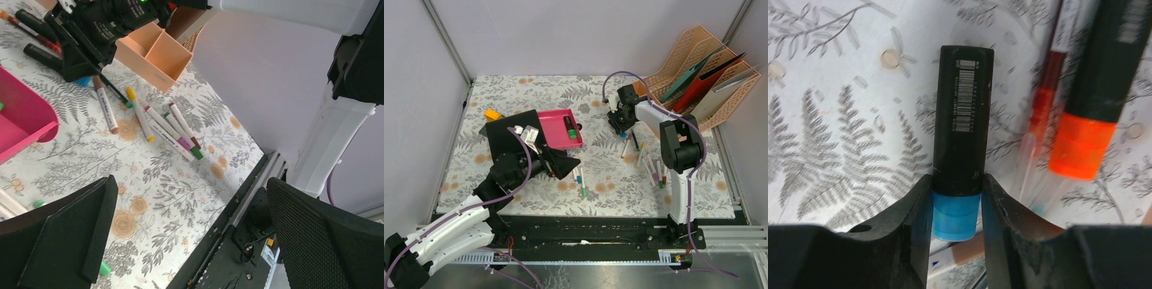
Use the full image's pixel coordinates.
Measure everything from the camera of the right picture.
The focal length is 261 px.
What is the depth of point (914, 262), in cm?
7.3
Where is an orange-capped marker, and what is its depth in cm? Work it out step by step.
Location: (1098, 90)
Opposite edges: (1075, 75), (1127, 93)
Apparent span = √((1127 − 1075)² + (93 − 75)²) = 55 px
True span ≈ 2.5 cm
Depth = focal length × true span / apparent span = 261 × 2.5 / 55 = 11.9 cm
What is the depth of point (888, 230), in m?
0.070
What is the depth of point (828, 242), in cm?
3.4
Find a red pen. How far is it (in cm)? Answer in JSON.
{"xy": [1044, 102], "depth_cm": 12.8}
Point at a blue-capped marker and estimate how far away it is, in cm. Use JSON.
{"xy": [963, 120], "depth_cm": 12.1}
